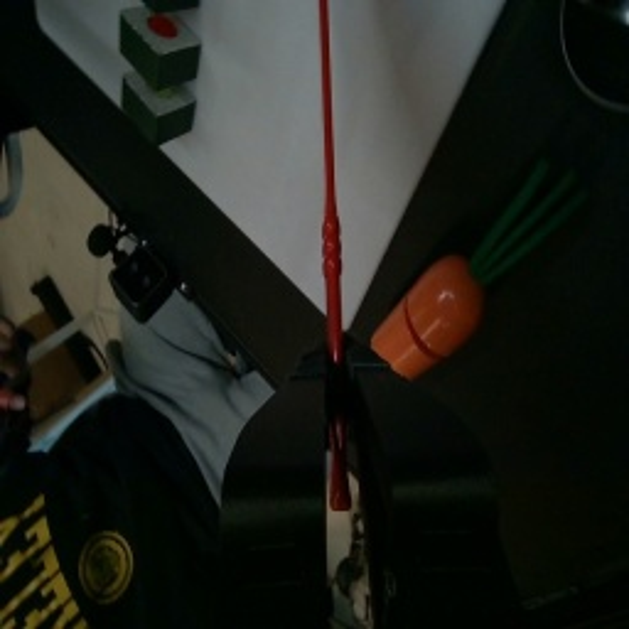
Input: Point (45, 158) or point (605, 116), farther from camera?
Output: point (45, 158)
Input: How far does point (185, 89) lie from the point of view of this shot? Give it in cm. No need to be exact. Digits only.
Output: 29
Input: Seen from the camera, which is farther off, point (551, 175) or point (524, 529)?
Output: point (524, 529)
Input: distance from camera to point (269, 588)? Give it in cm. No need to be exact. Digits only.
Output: 7
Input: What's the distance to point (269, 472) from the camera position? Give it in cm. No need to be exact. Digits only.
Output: 7
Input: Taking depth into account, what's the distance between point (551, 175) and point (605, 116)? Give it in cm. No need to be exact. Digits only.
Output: 3
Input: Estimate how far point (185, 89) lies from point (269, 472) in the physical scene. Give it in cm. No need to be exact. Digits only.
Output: 27
